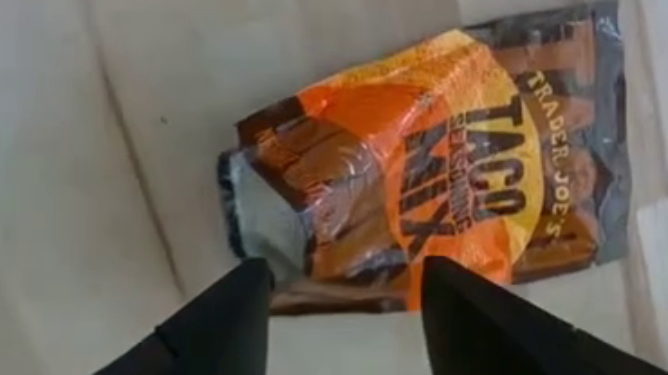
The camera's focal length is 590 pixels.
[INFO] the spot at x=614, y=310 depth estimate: 19.3 centimetres
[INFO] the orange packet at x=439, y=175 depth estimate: 15.2 centimetres
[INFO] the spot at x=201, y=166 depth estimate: 14.7 centimetres
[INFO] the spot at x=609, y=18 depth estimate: 17.6 centimetres
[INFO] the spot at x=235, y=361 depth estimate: 7.6 centimetres
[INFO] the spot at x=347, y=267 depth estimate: 12.8 centimetres
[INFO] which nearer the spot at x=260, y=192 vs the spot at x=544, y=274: the spot at x=260, y=192
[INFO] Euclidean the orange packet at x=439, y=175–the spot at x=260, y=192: 4.8 centimetres
